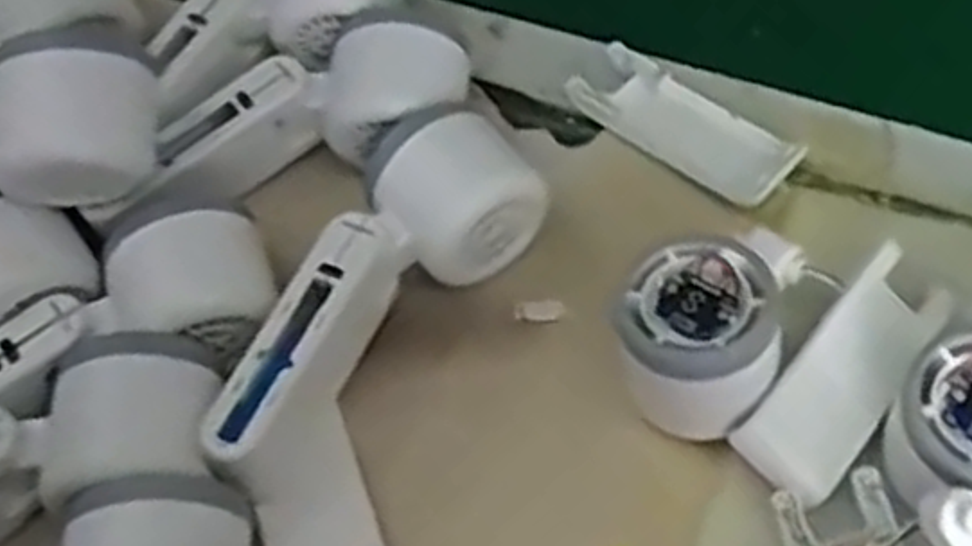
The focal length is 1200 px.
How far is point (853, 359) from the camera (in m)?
0.451
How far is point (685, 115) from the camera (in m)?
0.531
